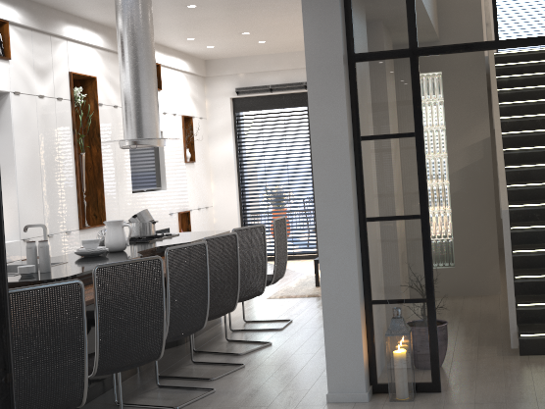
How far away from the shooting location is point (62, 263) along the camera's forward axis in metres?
6.43

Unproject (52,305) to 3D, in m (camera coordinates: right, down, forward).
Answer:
(-0.98, 0.45, 3.98)

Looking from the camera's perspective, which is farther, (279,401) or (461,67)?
(461,67)

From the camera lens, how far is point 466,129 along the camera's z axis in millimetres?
9051

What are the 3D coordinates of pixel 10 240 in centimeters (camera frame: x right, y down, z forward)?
(-254, 35, 861)

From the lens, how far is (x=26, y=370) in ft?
12.8

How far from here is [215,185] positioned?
14.3m

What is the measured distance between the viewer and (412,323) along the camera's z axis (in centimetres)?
546

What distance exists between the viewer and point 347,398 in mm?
5377

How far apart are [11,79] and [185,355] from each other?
3.34 m

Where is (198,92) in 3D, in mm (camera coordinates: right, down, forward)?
(-1182, -1793, 13945)

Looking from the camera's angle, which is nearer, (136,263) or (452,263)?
(136,263)

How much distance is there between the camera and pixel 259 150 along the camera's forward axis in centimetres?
1449

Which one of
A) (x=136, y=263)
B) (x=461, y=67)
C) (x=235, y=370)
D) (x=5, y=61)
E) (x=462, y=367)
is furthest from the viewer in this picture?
(x=461, y=67)

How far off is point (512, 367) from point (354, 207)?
1.67 meters

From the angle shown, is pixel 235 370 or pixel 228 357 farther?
pixel 228 357

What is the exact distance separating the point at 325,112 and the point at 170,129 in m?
7.54

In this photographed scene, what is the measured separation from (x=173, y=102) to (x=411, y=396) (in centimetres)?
835

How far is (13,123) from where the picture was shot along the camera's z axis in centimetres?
856

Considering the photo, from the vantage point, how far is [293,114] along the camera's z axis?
1432 cm

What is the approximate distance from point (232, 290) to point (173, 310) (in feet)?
3.36

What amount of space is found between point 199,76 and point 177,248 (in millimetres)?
8764

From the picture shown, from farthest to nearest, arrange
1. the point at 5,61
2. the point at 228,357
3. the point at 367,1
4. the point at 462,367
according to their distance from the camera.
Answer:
1. the point at 5,61
2. the point at 228,357
3. the point at 462,367
4. the point at 367,1
